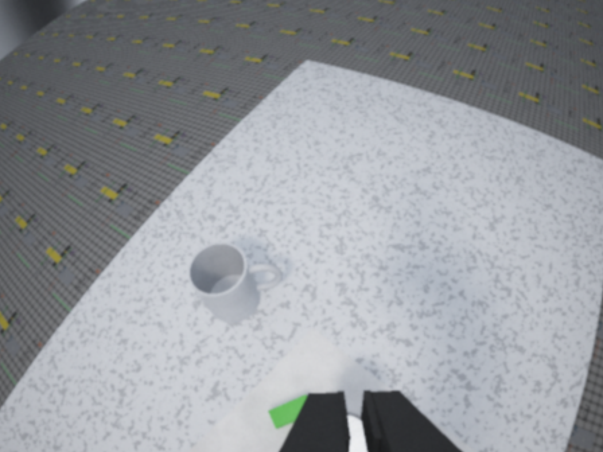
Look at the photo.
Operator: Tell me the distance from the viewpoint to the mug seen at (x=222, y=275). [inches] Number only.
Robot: 20.5
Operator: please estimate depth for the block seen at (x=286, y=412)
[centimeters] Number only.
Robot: 40.2
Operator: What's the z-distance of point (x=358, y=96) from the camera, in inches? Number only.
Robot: 29.0
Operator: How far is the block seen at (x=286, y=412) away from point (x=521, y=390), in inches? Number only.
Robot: 11.3
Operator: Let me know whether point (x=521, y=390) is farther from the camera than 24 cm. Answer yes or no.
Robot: yes
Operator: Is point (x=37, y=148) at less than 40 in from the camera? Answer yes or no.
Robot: no
